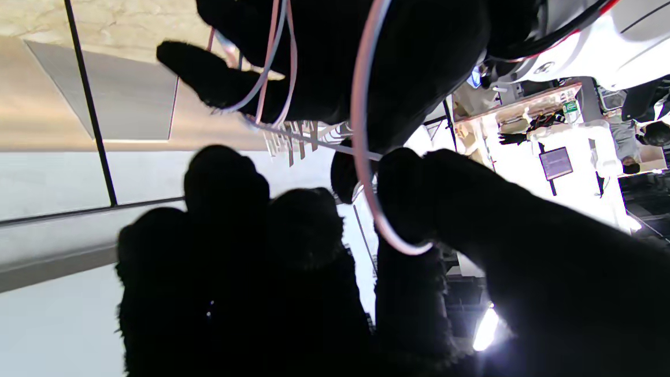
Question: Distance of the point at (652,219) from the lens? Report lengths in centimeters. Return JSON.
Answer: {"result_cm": 382.9}

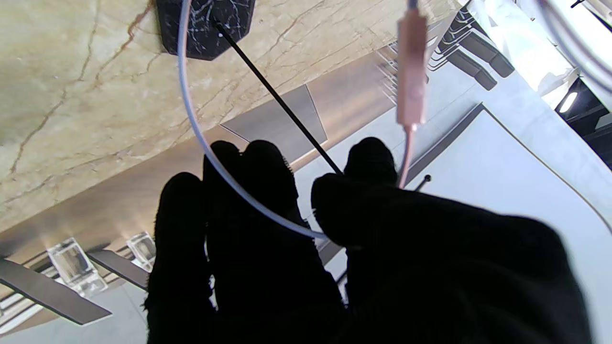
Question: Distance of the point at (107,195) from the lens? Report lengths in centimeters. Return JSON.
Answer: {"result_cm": 38.8}

